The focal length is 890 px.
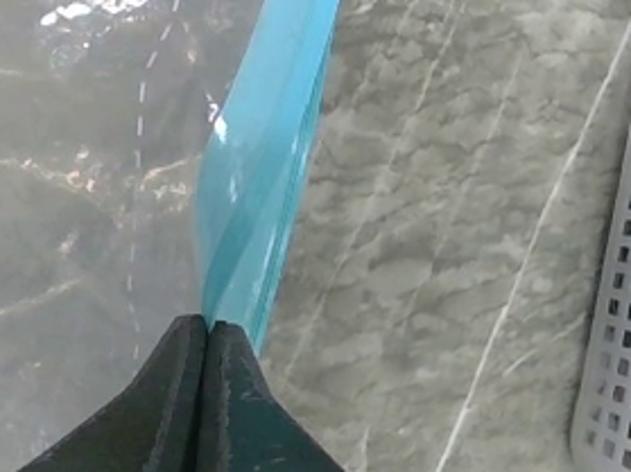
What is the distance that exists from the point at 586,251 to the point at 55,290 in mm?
217

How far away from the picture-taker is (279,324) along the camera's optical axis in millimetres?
315

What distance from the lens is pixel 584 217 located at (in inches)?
14.64

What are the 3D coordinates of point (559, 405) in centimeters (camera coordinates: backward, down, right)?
(-37.6, 7.0, 10.1)

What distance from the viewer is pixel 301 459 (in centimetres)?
8.8

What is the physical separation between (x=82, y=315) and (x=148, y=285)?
24mm

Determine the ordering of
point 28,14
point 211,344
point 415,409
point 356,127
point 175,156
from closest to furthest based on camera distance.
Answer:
point 211,344 < point 28,14 < point 175,156 < point 356,127 < point 415,409

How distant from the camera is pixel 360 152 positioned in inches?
12.69

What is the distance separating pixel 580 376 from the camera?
1.244ft

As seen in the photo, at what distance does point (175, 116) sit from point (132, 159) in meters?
0.02

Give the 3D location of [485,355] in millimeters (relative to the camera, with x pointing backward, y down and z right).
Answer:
(-356, 47, 66)

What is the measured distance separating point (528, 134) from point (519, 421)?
0.12 meters

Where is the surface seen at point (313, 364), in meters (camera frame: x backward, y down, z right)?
(-0.322, 0.047, -0.001)

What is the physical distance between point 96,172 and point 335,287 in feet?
0.32

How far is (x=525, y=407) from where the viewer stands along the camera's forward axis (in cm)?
36.8

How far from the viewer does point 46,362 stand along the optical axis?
27.9 cm

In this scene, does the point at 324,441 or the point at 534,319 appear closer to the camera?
the point at 324,441

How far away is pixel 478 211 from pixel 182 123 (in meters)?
0.12

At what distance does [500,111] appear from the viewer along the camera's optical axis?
1.143 feet

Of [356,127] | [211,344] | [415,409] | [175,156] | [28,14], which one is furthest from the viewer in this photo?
[415,409]

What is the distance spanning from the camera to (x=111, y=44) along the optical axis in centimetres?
27.9

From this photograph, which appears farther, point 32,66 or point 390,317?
point 390,317
